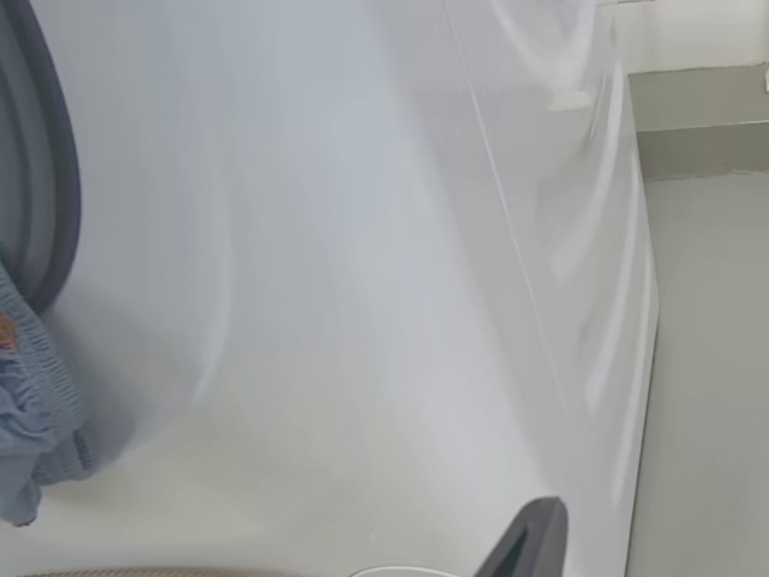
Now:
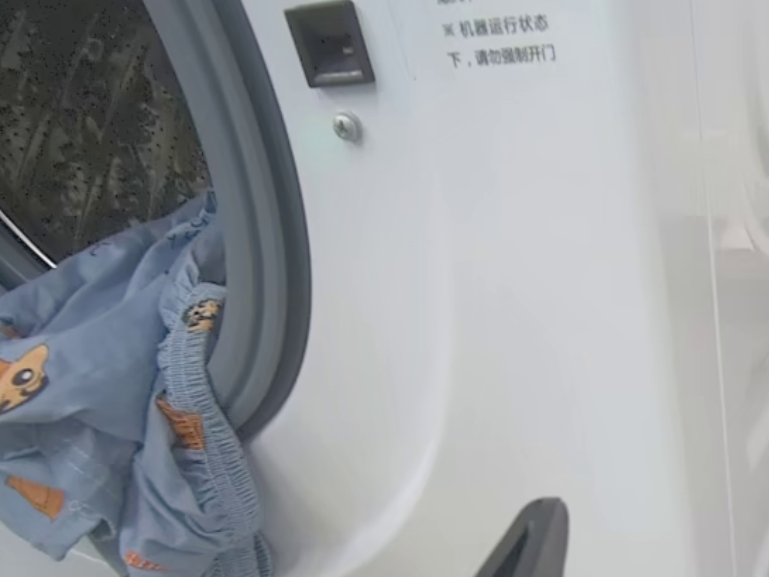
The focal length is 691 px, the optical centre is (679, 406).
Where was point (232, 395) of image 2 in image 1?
[17, 266]
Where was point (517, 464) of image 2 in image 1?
[318, 283]
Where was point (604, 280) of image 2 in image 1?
[353, 73]
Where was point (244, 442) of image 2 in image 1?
[47, 322]
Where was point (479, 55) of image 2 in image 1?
out of view
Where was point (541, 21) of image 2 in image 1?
out of view
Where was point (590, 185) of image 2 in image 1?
out of view
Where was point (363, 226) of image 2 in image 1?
[108, 55]
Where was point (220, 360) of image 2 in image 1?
out of view
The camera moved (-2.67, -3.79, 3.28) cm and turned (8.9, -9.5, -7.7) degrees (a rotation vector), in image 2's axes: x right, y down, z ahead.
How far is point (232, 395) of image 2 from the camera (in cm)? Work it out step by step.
Same point in image 1: (17, 266)
Lens distortion: too large to triangulate
Depth ≈ 27.1 cm
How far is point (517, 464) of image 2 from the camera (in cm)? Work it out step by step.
Same point in image 1: (318, 283)
Lens distortion: small
With the camera's turn undone = (318, 283) rotated by (-8.9, 9.5, 7.7) degrees = (469, 360)
Shift in y = 360 - 464 = -104 px
Pixels from centre = 360 - 406 = -46 px
Depth = (focal length · move down - pixels from centre · move ahead) / shift = (691 · (-3.79) - (-46) · 3.28) / (-104) = (-2618.89 - (-150.88)) / (-104) = -2468.01 / (-104) = 23.7 cm
